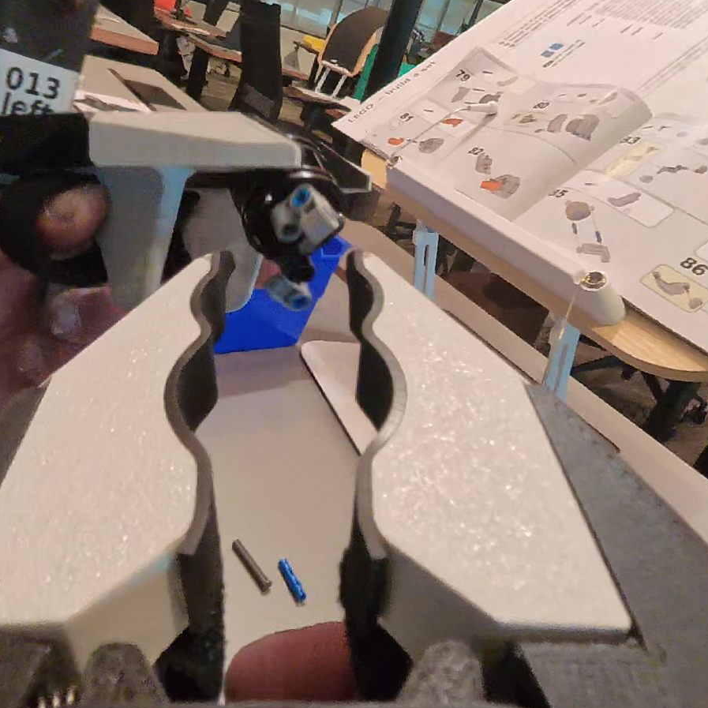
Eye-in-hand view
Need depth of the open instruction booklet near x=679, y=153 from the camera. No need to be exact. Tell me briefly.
Depth: 0.39 meters.
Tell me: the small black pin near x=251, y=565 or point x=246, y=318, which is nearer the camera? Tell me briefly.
Pretty sure it's the small black pin near x=251, y=565.
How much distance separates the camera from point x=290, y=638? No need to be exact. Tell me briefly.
0.26 meters.
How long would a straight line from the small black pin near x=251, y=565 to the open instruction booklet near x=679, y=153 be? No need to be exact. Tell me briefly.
About 0.34 meters, straight-line.
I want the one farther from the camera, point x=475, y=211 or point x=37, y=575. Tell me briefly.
The farther one is point x=475, y=211.
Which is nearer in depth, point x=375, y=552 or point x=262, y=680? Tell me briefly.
point x=375, y=552
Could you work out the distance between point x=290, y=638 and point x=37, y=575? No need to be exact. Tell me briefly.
About 0.21 meters apart.
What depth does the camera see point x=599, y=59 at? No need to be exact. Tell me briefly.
About 0.49 meters.
